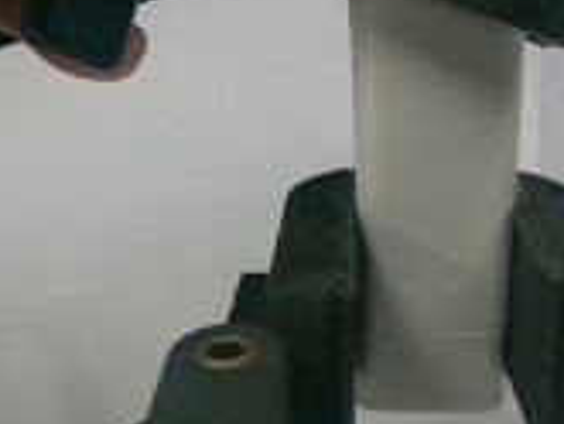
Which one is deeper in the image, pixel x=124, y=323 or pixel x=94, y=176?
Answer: pixel x=94, y=176
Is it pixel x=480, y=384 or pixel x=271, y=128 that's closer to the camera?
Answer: pixel x=480, y=384
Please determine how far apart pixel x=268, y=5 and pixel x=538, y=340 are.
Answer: 0.41 m
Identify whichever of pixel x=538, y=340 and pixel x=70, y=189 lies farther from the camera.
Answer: pixel x=70, y=189
